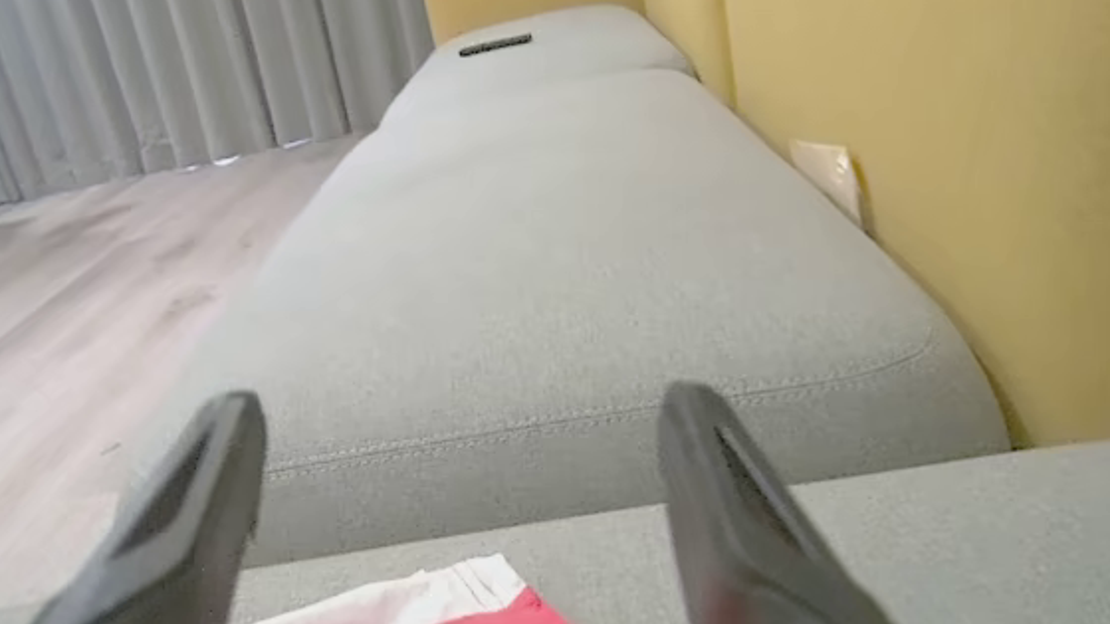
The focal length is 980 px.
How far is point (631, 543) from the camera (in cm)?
38.6
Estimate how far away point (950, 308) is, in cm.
65.9
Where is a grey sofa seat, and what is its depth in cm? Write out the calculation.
Position in the image: (557, 250)
Edge pixels: (193, 355), (879, 250)
Span in pixels = sqrt((879 - 193)^2 + (355 - 250)^2) = 694 px
True span: about 50.7 cm
Distance = focal length * true span / span in pixels = 980 * 50.7 / 694 = 71.6 cm
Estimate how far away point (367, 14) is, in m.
3.655
